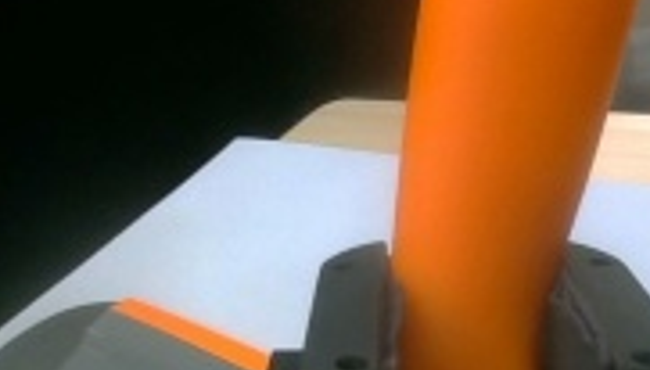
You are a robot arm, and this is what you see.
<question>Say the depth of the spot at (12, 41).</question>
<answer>Approx. 35.2 in.</answer>
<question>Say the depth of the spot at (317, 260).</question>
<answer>Approx. 17.6 in.</answer>
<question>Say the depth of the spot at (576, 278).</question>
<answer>Approx. 3.4 in.</answer>
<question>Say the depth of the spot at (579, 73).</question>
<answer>Approx. 3.0 in.</answer>
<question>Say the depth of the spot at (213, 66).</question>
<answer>Approx. 42.4 in.</answer>
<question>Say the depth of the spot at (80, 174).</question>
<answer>Approx. 36.8 in.</answer>
